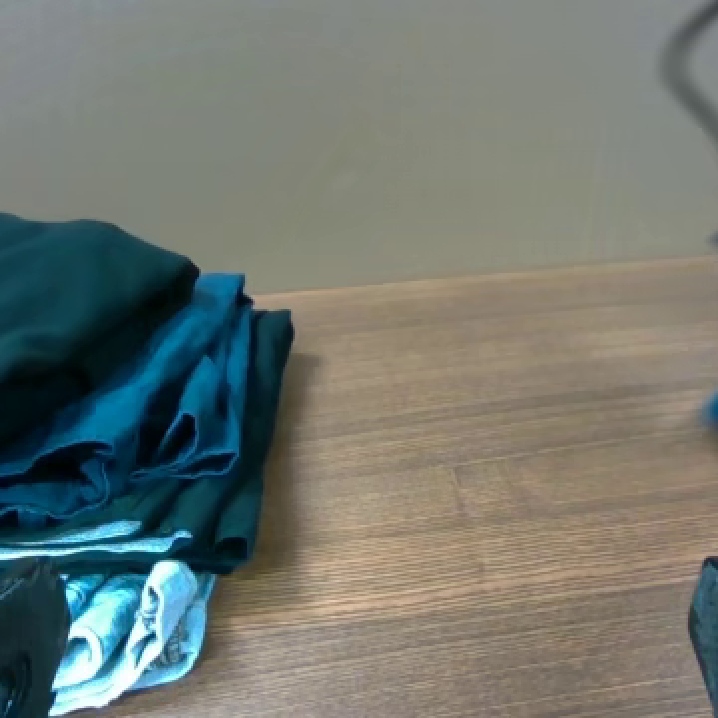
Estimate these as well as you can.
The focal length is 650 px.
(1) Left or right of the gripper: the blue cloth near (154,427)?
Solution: Left.
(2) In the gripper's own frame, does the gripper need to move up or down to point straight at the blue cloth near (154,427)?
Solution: Down.
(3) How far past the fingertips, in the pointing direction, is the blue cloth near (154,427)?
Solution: 189 millimetres.
